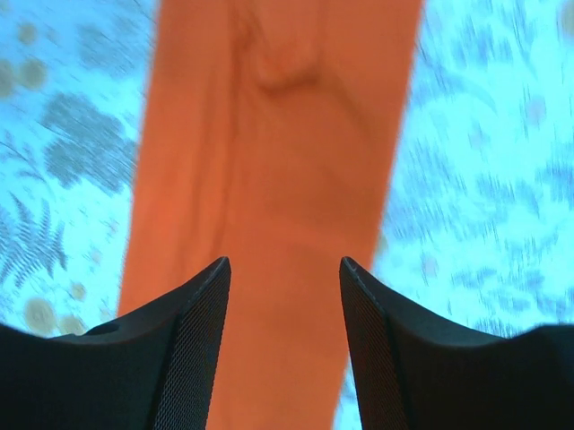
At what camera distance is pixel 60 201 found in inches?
13.28

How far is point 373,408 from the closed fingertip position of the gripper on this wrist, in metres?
0.071

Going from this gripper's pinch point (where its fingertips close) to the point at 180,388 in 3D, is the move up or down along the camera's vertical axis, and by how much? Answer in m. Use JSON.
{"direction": "down", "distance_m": 0.020}

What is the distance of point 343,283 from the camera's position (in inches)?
5.39

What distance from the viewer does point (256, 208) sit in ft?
0.949

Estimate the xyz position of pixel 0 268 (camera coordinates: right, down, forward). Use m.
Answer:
(-0.298, 0.051, 0.361)

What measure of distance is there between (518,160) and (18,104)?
0.441 m

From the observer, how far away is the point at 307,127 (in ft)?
0.897

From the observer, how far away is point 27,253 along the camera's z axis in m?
0.352

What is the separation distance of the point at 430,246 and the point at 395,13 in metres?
0.172

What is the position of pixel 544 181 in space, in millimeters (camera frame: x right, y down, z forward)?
(180, -26, 244)

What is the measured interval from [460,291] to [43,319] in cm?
39.2

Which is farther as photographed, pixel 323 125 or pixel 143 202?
pixel 143 202

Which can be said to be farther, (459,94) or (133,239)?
(133,239)

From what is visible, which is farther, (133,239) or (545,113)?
(133,239)

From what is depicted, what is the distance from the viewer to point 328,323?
287 mm

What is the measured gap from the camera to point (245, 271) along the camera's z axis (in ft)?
0.982

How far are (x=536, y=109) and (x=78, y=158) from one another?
1.247 feet

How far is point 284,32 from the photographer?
0.267 metres

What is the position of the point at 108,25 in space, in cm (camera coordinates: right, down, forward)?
(-15.9, -17.2, 31.0)

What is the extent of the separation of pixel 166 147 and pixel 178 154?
1.3cm

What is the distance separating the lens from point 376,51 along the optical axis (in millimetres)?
254

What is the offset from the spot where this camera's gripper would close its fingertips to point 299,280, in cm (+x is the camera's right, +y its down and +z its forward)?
(1.1, 3.2, 14.0)

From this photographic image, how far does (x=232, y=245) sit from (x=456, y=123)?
19.8 centimetres

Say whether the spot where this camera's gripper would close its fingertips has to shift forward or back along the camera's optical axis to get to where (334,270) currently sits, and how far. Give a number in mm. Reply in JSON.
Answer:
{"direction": "forward", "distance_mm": 132}
